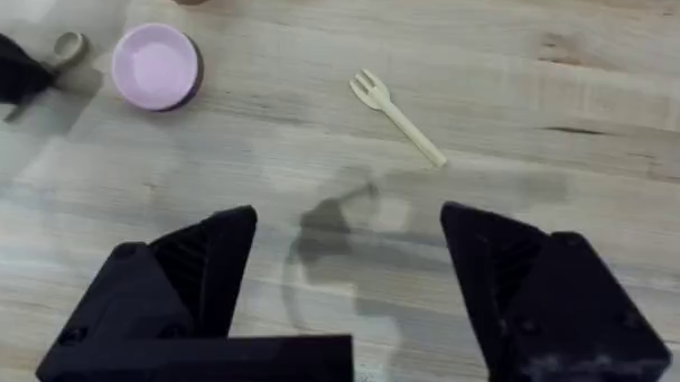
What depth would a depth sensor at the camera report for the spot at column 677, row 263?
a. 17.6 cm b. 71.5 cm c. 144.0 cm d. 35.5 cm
d
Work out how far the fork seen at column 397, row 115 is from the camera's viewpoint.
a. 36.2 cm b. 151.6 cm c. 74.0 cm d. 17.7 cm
a
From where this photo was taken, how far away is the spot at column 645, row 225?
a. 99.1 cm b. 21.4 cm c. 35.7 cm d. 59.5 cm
c
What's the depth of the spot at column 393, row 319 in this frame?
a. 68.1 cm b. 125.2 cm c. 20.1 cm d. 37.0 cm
d
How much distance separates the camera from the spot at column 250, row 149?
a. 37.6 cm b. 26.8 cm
a
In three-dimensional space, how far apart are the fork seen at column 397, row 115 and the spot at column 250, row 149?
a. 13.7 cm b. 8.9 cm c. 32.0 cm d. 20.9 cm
a
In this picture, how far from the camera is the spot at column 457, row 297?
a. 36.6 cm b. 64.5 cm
a
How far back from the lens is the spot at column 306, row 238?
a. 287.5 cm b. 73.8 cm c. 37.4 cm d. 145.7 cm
c
